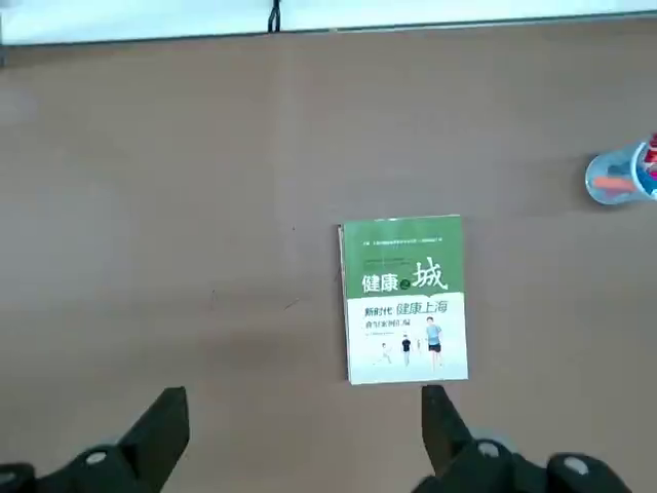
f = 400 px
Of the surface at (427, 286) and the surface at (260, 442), the surface at (427, 286) is higher.
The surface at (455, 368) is 4.1 cm above the work surface.
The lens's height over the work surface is 62.1 cm.
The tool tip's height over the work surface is 46.5 cm.
